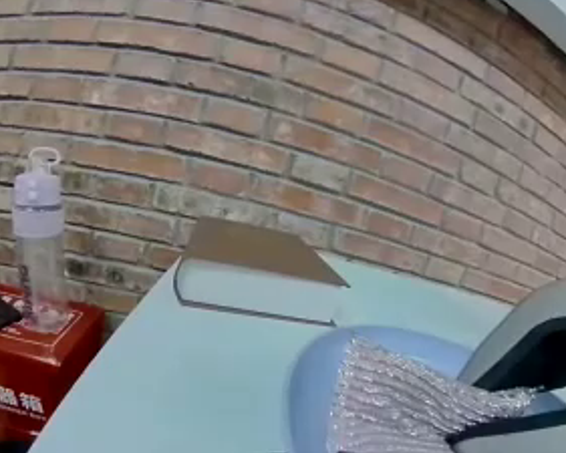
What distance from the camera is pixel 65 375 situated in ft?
1.405

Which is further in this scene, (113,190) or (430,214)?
(430,214)

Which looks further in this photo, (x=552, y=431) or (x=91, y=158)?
(x=91, y=158)

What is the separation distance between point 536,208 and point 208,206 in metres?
0.848

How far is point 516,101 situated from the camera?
645 mm

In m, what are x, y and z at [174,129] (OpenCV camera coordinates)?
(-0.208, -0.191, 0.592)

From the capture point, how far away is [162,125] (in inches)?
23.17

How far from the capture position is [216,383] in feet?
0.593

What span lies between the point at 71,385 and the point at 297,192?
1.866 feet

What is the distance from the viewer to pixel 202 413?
0.500ft

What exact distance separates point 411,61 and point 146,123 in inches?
21.59

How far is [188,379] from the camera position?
178mm

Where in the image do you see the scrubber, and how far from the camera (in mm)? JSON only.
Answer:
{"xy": [405, 399], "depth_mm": 137}

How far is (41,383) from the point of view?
41.2 cm

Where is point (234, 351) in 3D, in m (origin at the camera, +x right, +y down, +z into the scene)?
(-0.039, 0.095, 0.222)

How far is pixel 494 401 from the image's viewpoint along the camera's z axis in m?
0.125

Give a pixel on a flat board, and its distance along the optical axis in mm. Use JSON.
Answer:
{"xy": [256, 276], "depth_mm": 279}

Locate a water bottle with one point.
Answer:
[39, 228]

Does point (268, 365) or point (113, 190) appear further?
point (113, 190)

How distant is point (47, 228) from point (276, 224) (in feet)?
1.380

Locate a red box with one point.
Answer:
(9,357)
